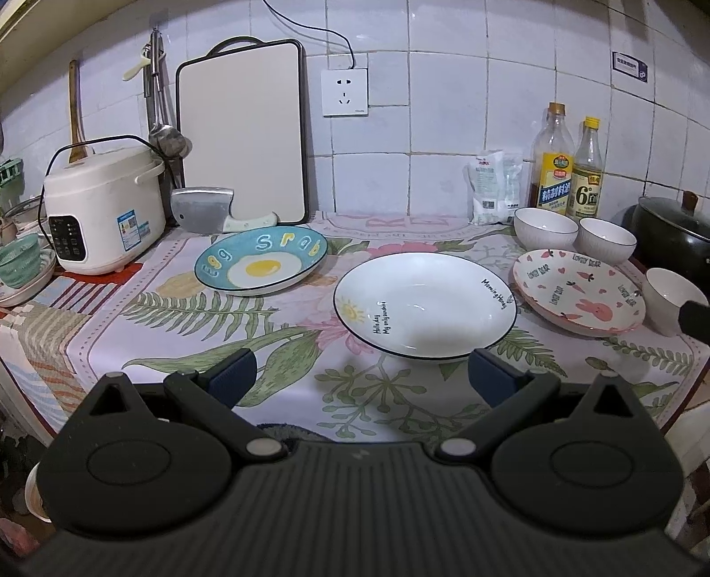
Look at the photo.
**How distant is the cleaver near (x=209, y=215) from the rice cooker near (x=100, y=213), in cm? A rough figure will do.**
23

**What is the depth value of the white plate near (x=424, y=306), in cm? A rough figure will do.**
38

**Distance, the white plate near (x=424, y=306) to the tabletop near (x=187, y=337), in cm? A rough figure will do.**
28

**Give the depth of the tabletop near (x=187, y=337) relative to the camera. [cm] A rough figure will do.**
35

**depth check: the point at (x=271, y=424) beyond the upright cutting board near (x=242, y=133)? True or false?**
false

